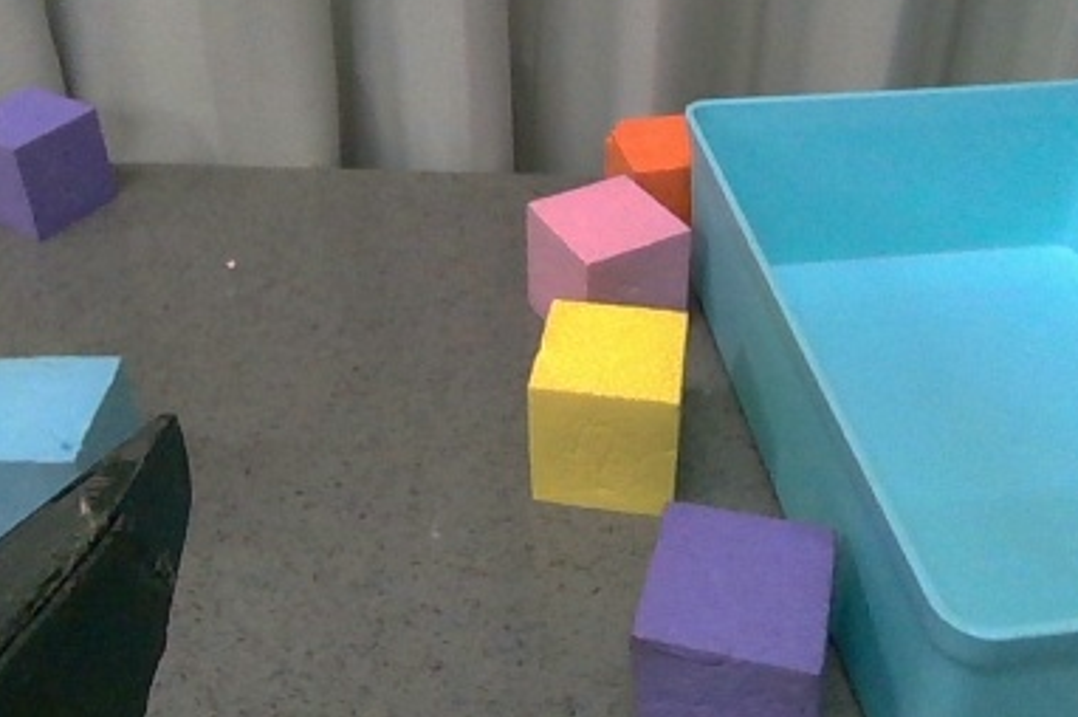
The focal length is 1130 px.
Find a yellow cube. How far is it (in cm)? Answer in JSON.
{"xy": [605, 390], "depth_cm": 43.5}
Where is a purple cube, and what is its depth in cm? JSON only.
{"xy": [737, 602], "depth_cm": 35.3}
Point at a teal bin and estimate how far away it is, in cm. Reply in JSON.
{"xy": [958, 280], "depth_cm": 60.9}
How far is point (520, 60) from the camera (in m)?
0.72
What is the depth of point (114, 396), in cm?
44.9
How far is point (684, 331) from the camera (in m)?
0.46
